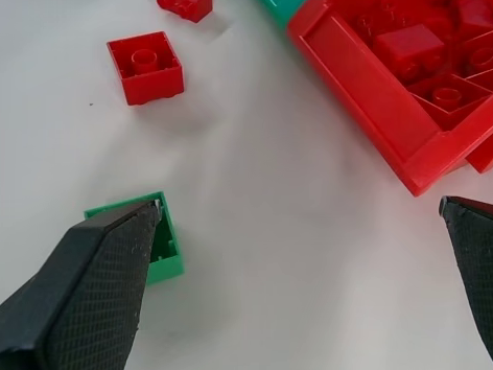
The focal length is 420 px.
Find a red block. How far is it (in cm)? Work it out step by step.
Location: (148, 66)
Endpoints: (137, 36), (159, 98)
Apparent size = √((159 - 137)² + (98 - 36)²) = 66 px
Actual size ≈ 3.5 cm
Distance from the camera = focal length × actual size / apparent size = 420 × 3.5 / 66 = 22.3 cm
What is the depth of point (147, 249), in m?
0.094
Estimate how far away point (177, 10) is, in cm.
27.2
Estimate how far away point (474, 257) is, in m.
0.089
